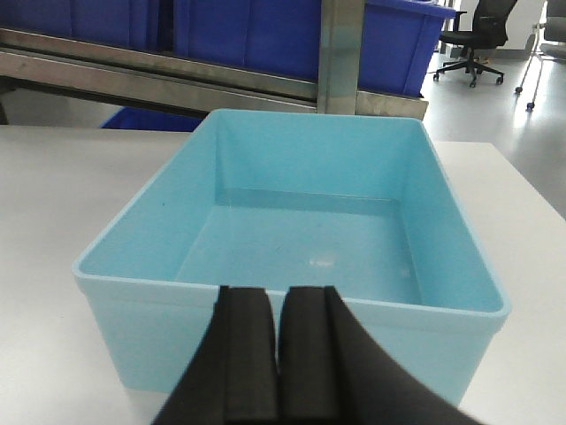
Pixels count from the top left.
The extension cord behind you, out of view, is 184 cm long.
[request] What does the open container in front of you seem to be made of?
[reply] It seems to be made of plastic.
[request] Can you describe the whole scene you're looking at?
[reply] An empty, open light blue tub sits on a pale surface in front of me, with the dark tips of my gripper at the bottom of the view. Behind it are a metal frame and some dark blue containers. A black office chair stands in the background at the upper right.
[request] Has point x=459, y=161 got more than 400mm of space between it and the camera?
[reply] yep
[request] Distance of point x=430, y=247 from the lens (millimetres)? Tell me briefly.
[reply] Point x=430, y=247 appears at a camera distance of 380mm.
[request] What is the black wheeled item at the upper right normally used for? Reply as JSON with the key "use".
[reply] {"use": "sitting on"}
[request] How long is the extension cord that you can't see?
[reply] 184 cm
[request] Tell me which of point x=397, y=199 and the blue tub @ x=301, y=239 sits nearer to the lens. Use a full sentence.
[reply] Looking at point x=397, y=199 and the blue tub @ x=301, y=239, what sits nearer the lens is the blue tub @ x=301, y=239.
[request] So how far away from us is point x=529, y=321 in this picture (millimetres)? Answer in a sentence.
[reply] The distance from the camera to point x=529, y=321 comes out to 372mm.
